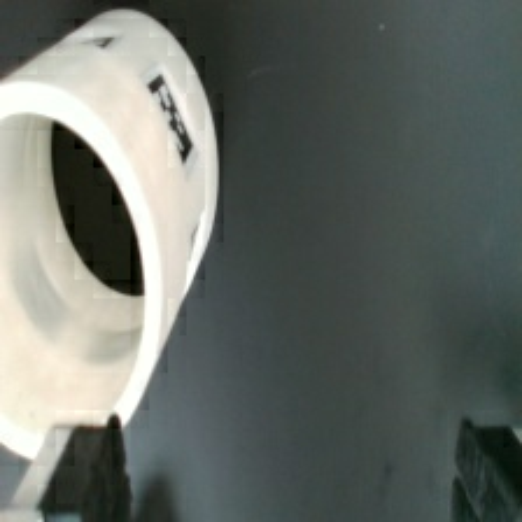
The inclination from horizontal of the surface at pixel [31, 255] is 86°.
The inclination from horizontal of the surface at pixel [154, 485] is 0°.
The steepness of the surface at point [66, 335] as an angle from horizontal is 84°.
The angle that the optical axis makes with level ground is 72°.
